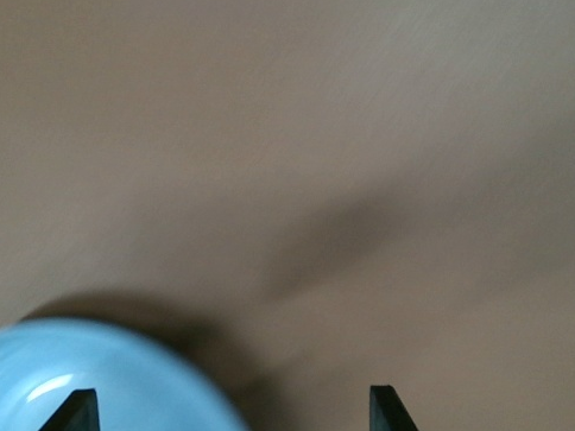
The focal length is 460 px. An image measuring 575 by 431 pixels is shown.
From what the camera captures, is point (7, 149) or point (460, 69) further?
point (7, 149)

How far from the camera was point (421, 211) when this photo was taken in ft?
0.733

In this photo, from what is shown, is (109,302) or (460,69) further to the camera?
(109,302)

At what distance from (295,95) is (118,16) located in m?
0.096

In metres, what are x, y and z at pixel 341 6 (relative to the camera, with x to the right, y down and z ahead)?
(0.025, -0.096, 0.214)

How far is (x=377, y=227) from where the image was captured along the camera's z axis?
22.6cm

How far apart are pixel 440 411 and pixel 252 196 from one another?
147 millimetres

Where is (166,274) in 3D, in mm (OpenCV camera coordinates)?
(-63, 31, 239)

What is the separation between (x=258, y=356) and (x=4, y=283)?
0.148m

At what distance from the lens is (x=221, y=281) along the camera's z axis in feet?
0.777

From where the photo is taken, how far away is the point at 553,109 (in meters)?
0.212

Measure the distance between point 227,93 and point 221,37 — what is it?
0.086ft

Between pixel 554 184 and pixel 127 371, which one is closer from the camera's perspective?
pixel 554 184

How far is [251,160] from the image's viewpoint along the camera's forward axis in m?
0.227

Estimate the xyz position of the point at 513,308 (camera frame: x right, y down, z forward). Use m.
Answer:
(0.110, 0.045, 0.226)

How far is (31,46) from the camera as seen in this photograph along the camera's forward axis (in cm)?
22.9

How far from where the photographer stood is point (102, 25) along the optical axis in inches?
8.83

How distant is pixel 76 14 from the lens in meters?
0.225

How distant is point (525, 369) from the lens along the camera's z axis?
23.0 cm

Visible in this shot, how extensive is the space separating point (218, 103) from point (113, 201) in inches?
2.94

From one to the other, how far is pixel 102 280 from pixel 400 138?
17.0 cm
